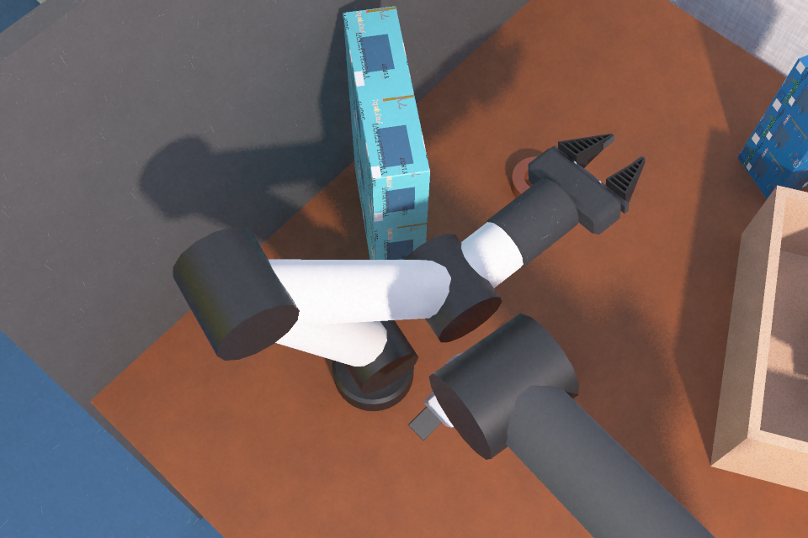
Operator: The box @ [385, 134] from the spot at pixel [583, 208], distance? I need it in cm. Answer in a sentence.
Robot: As the crow flies, the box @ [385, 134] to the spot at pixel [583, 208] is 20.1 cm.
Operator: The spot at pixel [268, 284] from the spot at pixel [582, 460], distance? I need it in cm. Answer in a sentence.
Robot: As the crow flies, the spot at pixel [268, 284] to the spot at pixel [582, 460] is 25.9 cm.
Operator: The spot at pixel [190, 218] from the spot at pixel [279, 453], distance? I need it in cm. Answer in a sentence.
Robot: As the crow flies, the spot at pixel [190, 218] to the spot at pixel [279, 453] is 27.9 cm.
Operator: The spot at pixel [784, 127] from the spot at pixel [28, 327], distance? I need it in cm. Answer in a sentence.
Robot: As the crow flies, the spot at pixel [784, 127] to the spot at pixel [28, 327] is 85.3 cm.
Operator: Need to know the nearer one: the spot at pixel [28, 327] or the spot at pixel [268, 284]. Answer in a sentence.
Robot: For the spot at pixel [28, 327] versus the spot at pixel [268, 284], closer to the camera is the spot at pixel [268, 284].
